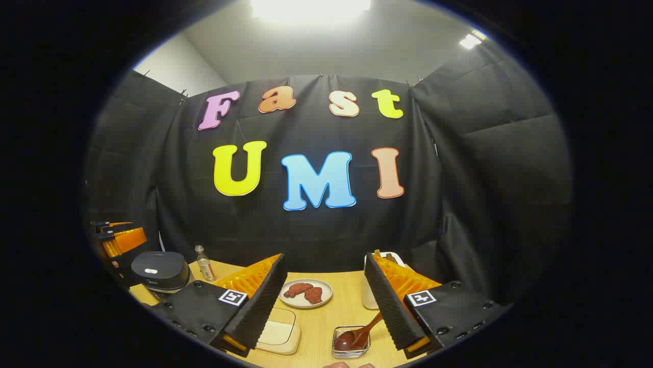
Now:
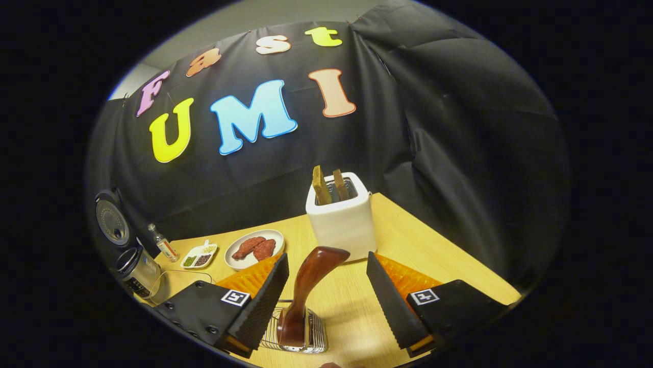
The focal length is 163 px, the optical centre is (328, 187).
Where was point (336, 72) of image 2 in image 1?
[395, 153]
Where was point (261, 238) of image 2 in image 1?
[309, 285]
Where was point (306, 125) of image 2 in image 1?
[361, 201]
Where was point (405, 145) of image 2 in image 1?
[435, 227]
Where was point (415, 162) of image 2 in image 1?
[439, 241]
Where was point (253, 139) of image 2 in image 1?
[316, 204]
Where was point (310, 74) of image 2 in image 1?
[373, 151]
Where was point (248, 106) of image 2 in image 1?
[317, 172]
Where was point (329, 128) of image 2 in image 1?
[379, 206]
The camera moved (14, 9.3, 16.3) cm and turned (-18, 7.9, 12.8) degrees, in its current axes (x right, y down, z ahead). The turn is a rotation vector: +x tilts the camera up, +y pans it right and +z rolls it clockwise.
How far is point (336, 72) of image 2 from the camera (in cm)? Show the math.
Same point in image 1: (395, 153)
Lens distortion: too large to triangulate
Depth ~ 62.4 cm
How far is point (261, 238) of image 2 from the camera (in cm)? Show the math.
Same point in image 1: (309, 285)
Lens distortion: too large to triangulate
Depth ~ 47.3 cm
